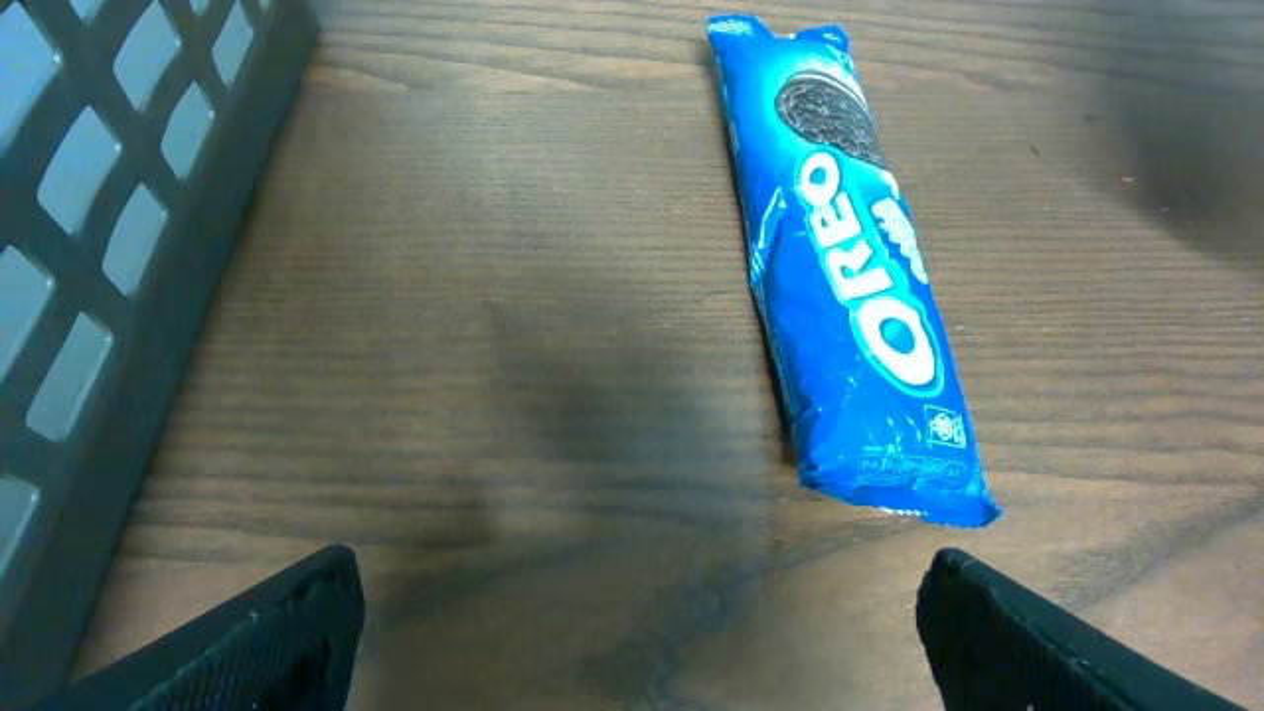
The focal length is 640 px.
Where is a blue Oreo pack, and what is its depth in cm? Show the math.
Location: (840, 285)
Endpoints: (755, 299), (916, 251)
Size in the image = √((916 - 755)² + (299 - 251)²) = 168 px
Physical size ≈ 5.1 cm
Distance from the camera = focal length × physical size / size in the image = 640 × 5.1 / 168 = 19.4 cm
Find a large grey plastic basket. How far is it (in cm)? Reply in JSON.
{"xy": [147, 81], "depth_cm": 14.6}
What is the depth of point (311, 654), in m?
0.082
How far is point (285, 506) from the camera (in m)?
0.176
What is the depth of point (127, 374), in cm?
15.1
